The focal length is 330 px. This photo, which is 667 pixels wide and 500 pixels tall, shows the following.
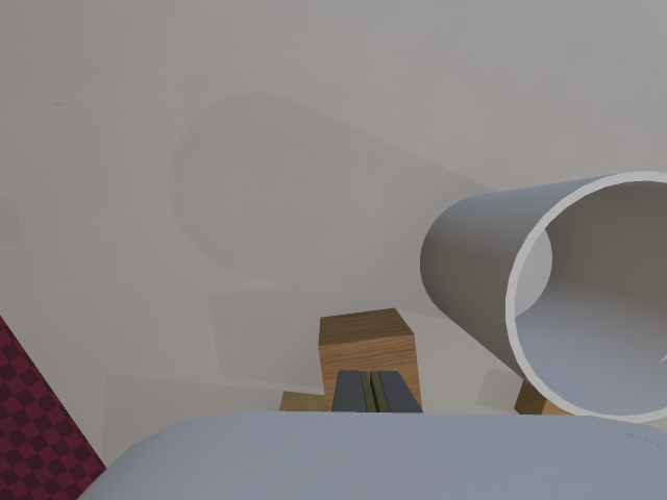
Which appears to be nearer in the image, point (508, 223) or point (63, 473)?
point (508, 223)

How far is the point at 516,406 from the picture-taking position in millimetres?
214

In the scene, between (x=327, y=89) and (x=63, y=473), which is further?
(x=63, y=473)

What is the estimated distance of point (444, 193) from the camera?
7.97 inches

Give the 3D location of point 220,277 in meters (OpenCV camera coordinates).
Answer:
(-0.070, 0.017, 0.205)

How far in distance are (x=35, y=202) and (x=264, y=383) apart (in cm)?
17.8

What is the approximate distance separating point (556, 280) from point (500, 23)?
0.510ft

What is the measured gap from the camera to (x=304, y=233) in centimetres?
20.4

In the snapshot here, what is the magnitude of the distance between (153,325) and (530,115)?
10.45 inches

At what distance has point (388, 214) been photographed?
0.667 ft

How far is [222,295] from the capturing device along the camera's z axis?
20.7 cm

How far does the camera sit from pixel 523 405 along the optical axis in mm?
208

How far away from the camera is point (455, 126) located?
0.652 feet

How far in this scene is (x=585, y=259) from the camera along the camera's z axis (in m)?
0.18

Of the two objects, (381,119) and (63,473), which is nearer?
(381,119)

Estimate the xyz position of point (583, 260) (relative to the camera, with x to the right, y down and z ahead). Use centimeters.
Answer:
(13.5, 0.6, 17.9)

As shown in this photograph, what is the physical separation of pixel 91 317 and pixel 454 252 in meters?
0.22
